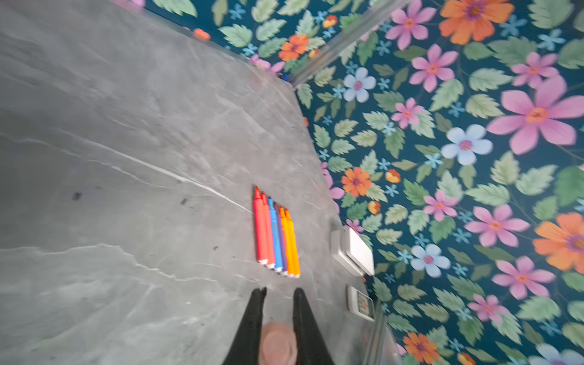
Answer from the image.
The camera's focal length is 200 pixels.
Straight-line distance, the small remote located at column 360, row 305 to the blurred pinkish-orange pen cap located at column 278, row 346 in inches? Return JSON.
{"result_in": 20.9}

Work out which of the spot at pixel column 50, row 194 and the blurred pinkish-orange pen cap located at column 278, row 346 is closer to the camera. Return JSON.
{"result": "blurred pinkish-orange pen cap located at column 278, row 346"}

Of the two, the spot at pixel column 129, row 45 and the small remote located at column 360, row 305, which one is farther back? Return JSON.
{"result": "small remote located at column 360, row 305"}

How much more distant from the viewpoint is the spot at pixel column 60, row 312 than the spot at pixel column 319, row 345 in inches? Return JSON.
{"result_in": 3.7}

